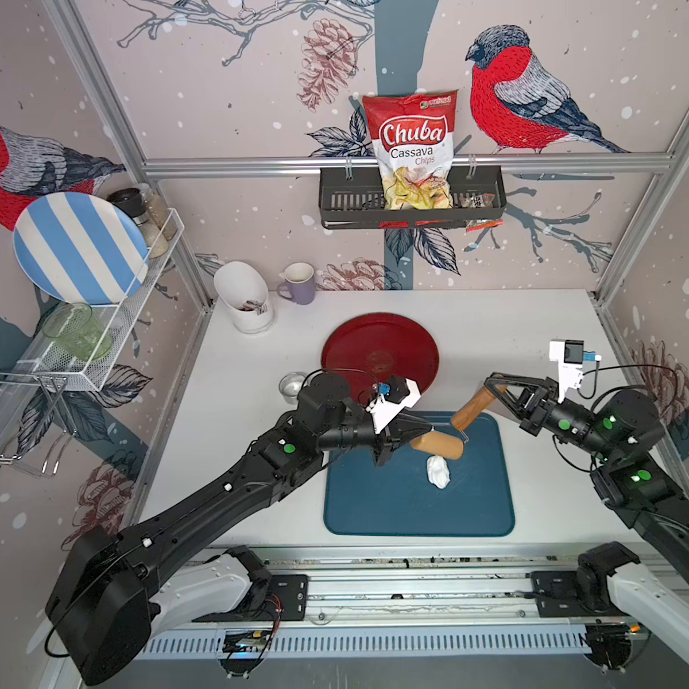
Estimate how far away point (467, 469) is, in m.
0.89
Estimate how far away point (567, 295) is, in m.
1.24
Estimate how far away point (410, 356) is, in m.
1.11
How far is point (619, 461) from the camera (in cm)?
55.8
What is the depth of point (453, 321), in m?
1.18
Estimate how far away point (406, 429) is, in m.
0.67
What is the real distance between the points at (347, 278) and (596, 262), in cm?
73.8
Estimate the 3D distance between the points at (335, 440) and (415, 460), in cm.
33.6
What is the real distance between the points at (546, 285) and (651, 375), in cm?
37.2
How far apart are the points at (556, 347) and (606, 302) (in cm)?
78.9
